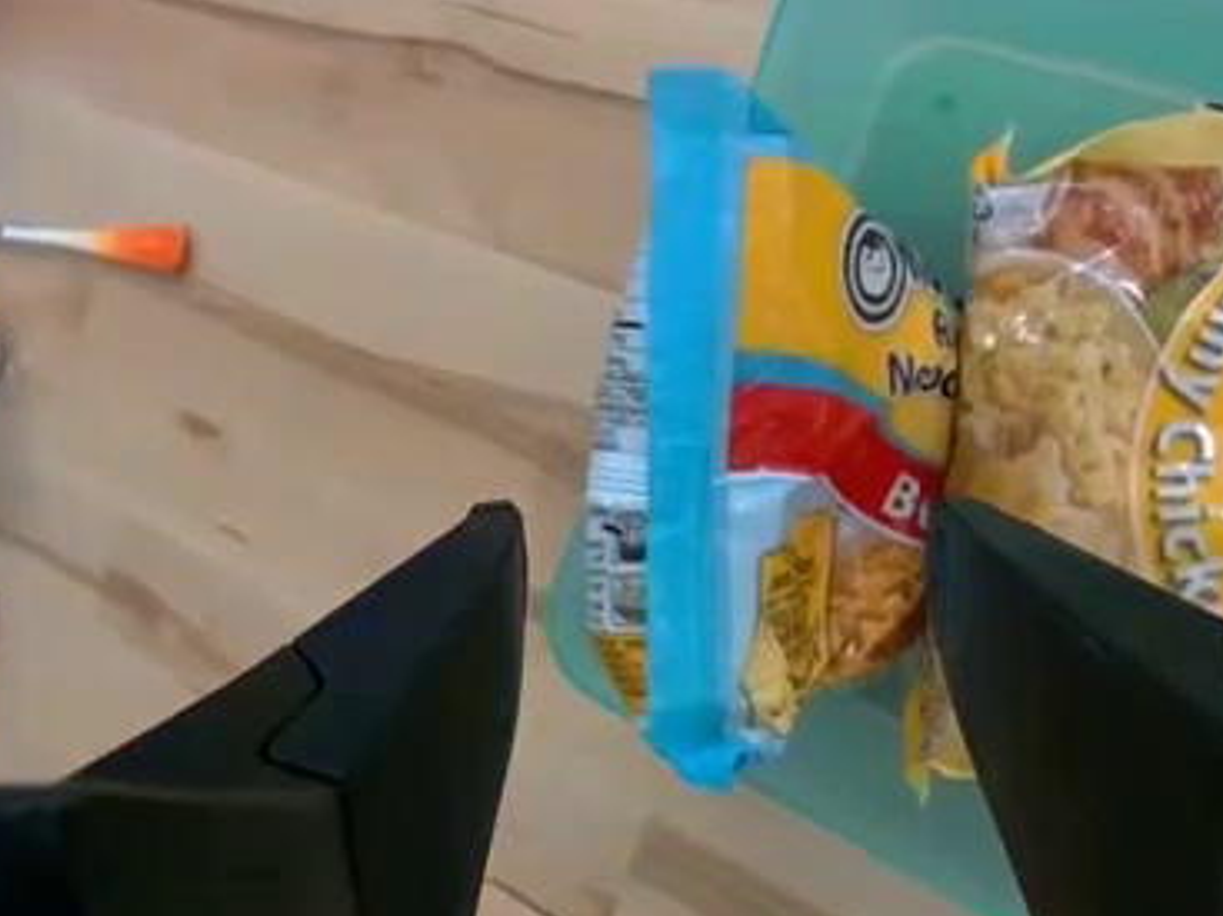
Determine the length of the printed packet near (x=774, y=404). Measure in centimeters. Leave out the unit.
10.3
